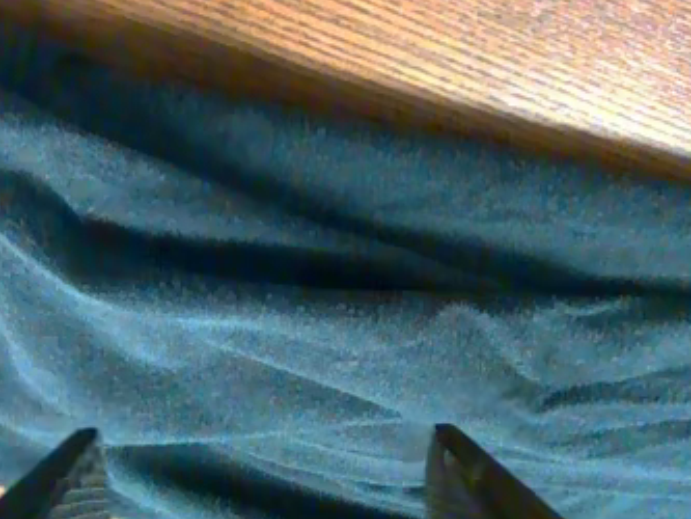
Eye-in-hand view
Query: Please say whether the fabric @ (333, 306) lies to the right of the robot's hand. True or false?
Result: True
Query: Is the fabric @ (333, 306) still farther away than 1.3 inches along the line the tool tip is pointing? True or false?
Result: True
